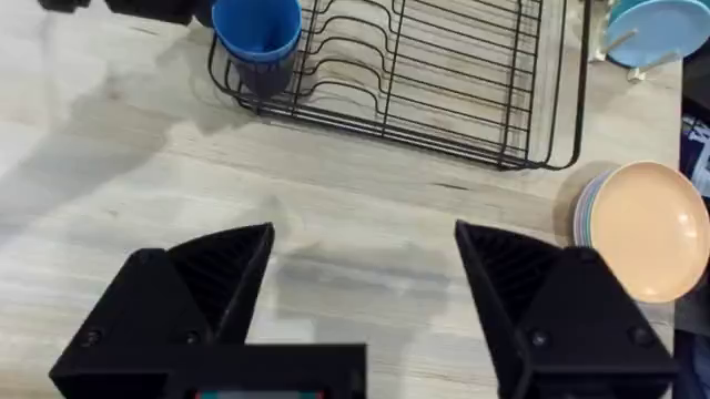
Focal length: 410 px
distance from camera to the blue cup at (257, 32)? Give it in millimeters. 424 mm
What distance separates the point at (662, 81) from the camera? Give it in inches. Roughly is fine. 24 in
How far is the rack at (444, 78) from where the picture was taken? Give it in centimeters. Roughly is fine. 53 cm
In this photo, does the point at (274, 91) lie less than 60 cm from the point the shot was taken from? yes
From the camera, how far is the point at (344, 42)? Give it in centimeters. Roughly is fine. 51 cm
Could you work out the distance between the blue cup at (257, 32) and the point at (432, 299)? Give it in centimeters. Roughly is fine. 36 cm
